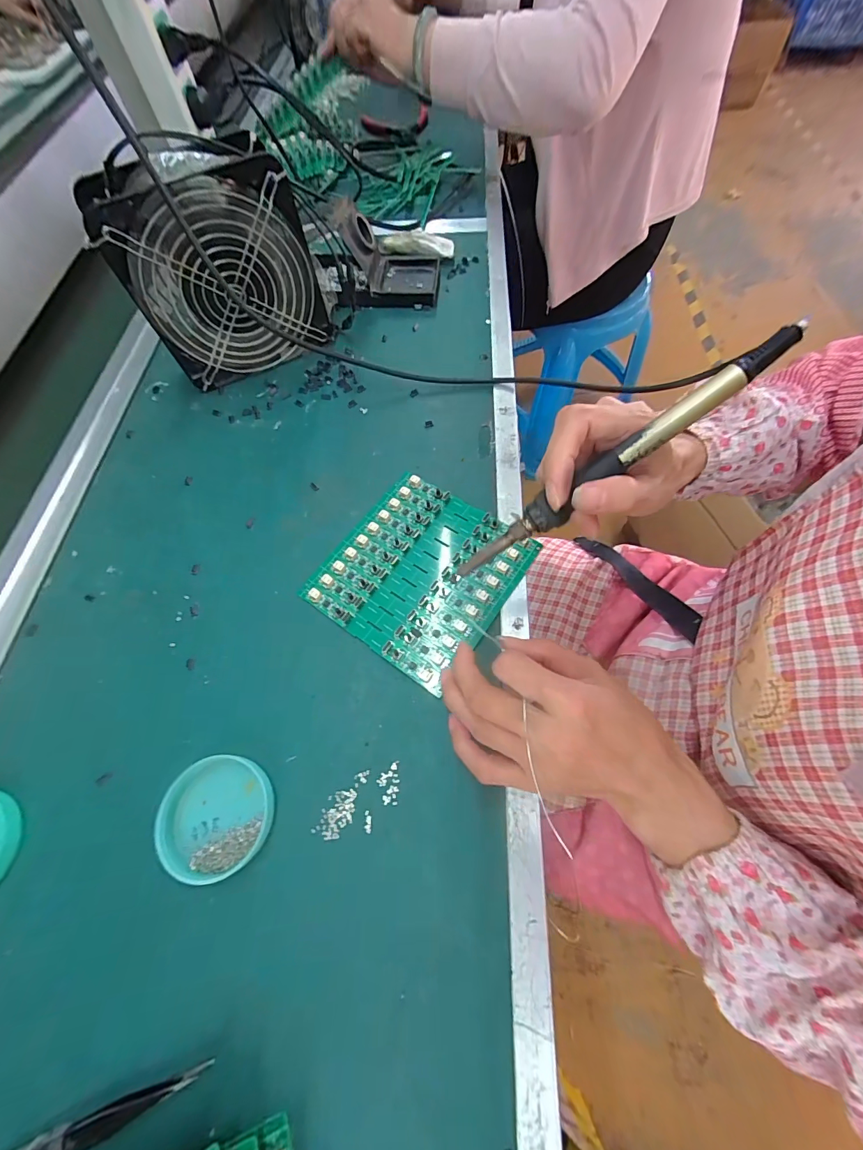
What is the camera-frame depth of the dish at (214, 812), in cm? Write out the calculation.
Opposite edges: (214, 755), (214, 884)
True span across the view ≈ 7.8 cm
Span in the image = 884 - 755 = 129 px
Focal length ≈ 400 px
Depth = focal length * true span / span in the image = 400 * 7.8 / 129 = 24.2 cm
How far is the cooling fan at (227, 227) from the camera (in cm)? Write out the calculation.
Opposite edges: (162, 134), (243, 377)
True span across the view ≈ 22.5 cm
Span in the image = sqrt((243 - 162)^2 + (377 - 134)^2) = 256 px
Depth = focal length * true span / span in the image = 400 * 22.5 / 256 = 35.2 cm
